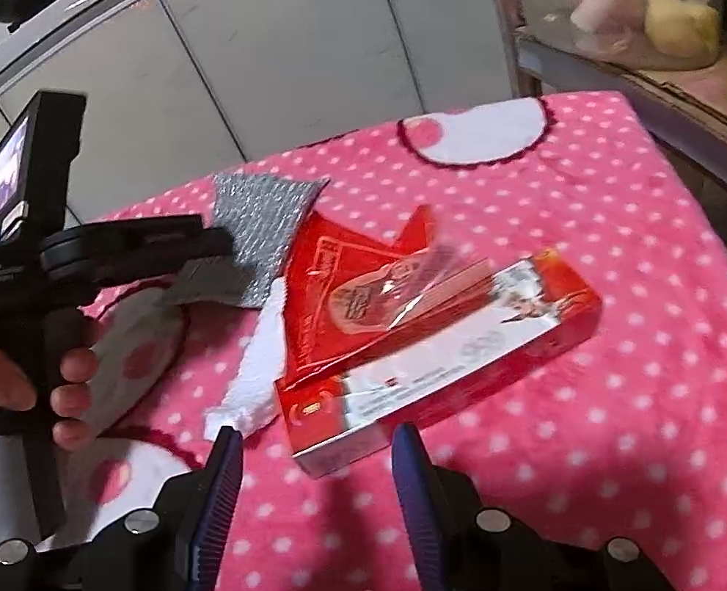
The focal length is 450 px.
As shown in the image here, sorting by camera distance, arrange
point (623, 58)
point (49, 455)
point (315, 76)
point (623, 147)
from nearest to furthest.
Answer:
point (49, 455)
point (623, 147)
point (623, 58)
point (315, 76)

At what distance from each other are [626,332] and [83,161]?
958mm

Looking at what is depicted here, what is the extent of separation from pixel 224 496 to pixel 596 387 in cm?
14.5

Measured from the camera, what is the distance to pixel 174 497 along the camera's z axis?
0.081 m

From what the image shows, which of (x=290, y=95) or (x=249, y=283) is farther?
(x=290, y=95)

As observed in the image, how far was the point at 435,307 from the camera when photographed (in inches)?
7.01

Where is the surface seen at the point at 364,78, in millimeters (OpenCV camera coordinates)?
(10, -442, 851)

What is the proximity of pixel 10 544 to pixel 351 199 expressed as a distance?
0.911 feet

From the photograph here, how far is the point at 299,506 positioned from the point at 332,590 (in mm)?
39

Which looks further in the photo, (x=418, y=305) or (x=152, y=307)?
(x=152, y=307)

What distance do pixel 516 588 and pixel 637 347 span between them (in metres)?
0.147

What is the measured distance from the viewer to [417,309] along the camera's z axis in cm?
18.0

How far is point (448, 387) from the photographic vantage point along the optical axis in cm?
16.1

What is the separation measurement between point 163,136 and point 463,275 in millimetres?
818

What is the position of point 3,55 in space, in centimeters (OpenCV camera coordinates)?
(-66.3, -47.7, 56.2)

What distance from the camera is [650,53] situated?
26.8cm

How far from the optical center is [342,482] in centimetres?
16.8

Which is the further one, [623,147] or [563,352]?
[623,147]

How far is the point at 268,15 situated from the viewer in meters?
0.716

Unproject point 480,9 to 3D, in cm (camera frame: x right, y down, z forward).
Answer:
(26.3, -60.9, 80.3)

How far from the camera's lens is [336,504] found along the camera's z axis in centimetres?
16.2

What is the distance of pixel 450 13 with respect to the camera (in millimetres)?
797

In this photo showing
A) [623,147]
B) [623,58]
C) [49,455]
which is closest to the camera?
[49,455]
